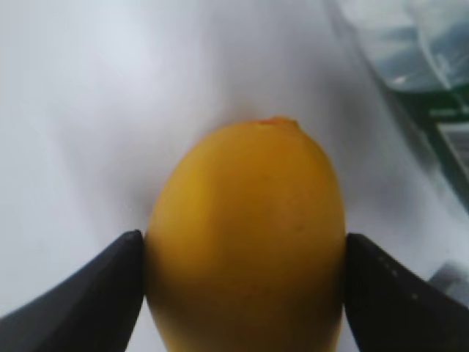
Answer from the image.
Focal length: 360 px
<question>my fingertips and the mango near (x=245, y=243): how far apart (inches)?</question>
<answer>1.2 in.</answer>
